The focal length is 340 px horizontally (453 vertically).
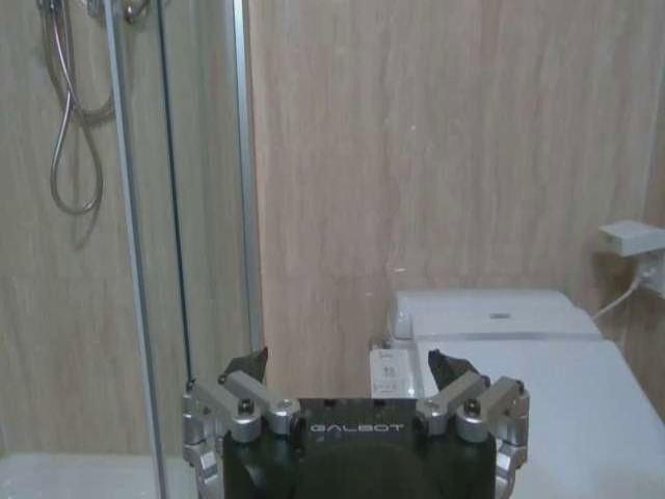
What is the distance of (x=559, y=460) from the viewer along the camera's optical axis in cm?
50.5

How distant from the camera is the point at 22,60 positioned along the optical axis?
0.995 m

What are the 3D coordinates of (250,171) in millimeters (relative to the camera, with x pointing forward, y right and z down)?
(926, -228, -168)

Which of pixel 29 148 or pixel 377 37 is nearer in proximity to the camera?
pixel 377 37

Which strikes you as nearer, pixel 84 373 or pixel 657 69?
pixel 657 69

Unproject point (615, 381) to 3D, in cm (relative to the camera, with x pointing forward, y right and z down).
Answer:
(59.4, 50.9, 17.4)

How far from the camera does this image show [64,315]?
1056 millimetres

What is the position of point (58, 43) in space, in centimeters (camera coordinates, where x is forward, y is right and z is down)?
(97.6, -79.9, -45.6)

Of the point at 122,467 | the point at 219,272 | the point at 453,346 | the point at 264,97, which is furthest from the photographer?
the point at 122,467

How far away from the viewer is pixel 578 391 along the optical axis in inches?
23.26

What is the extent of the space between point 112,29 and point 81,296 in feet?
2.386

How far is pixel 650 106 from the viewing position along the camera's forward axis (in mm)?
877

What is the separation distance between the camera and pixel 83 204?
1026 mm

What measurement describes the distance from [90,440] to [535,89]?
5.150 ft

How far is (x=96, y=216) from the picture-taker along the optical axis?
1.028 meters

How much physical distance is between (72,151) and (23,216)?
221 mm

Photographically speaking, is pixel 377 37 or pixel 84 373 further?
pixel 84 373

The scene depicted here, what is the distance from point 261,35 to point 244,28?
0.049 m

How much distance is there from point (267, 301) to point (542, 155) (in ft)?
2.754

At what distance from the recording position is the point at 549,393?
1.934 ft

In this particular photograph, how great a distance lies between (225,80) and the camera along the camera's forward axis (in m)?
0.887

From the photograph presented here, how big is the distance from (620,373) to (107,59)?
1371 mm

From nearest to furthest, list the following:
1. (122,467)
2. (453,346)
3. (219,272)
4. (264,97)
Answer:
(453,346) → (219,272) → (264,97) → (122,467)
